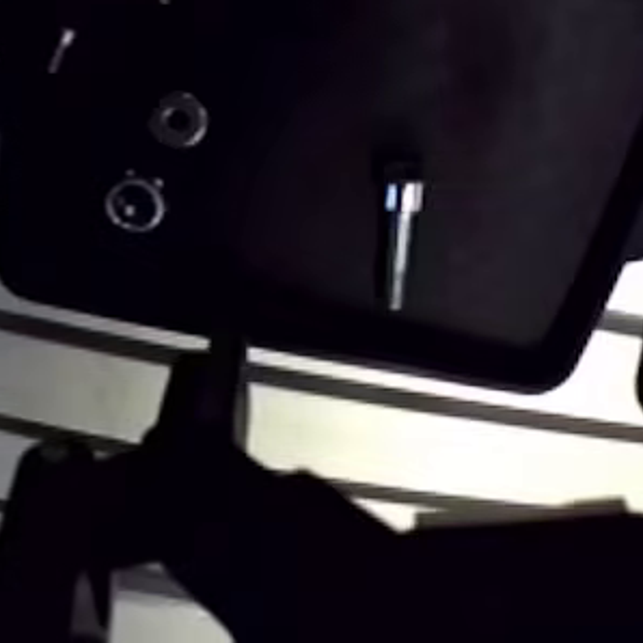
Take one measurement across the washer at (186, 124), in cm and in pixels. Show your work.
Physical size ≈ 1.8 cm
Opposite edges: (154, 108), (206, 134)
Apparent size = sqrt((206 - 154)^2 + (134 - 108)^2) = 58 px
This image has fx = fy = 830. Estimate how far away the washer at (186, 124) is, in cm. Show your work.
Depth = focal length * physical size / apparent size = 830 * 1.8 / 58 = 25.8 cm
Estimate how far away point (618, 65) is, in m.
0.239
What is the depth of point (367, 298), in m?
0.277
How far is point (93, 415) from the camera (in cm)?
30.6
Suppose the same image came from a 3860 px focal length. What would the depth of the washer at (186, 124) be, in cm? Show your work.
Depth = focal length * physical size / apparent size = 3860 * 1.8 / 58 = 119.8 cm
